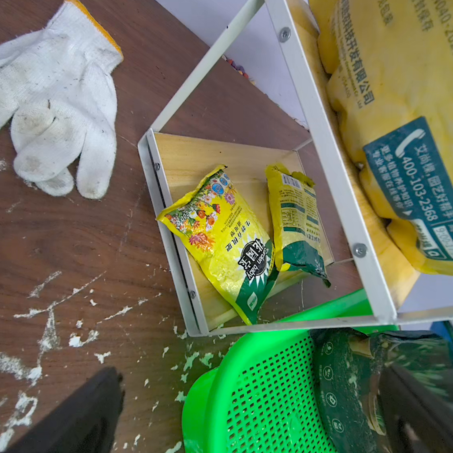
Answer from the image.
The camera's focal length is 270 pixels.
How much do the fingers need to go left or right to get in line with the yellow-and-green fertilizer bag near (212,219)?
Answer: left 3 cm
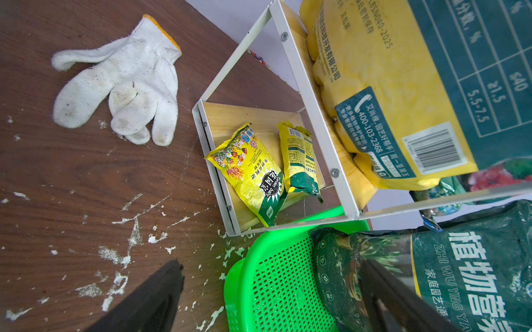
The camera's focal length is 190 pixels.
How much do the fingers need to go left or right to get in line with the yellow-and-green fertilizer bag near (296,141)?
Answer: right 6 cm
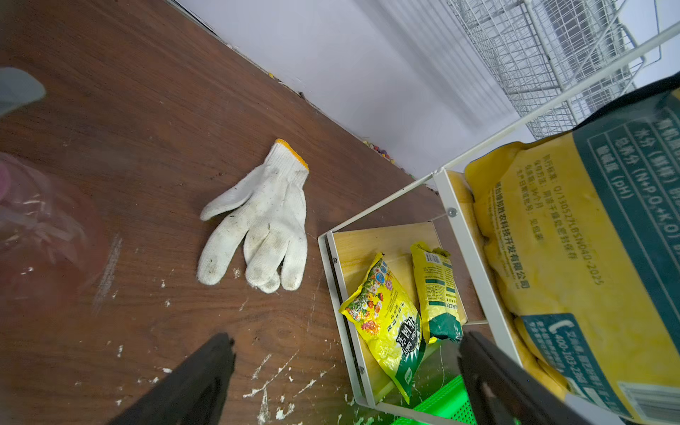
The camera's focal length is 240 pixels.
How much do the fingers need to go left or right to get in line with the green basket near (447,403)?
Answer: right 12 cm
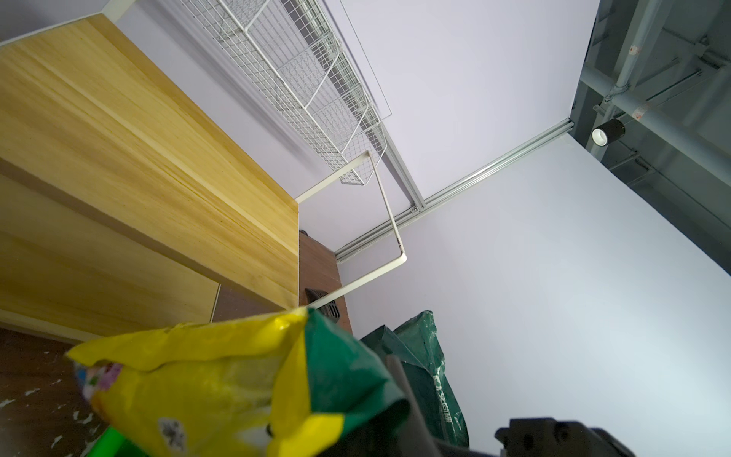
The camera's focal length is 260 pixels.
How much do the fingers need to go left or right to get in line with the green bag near (425,375)?
Answer: right 5 cm
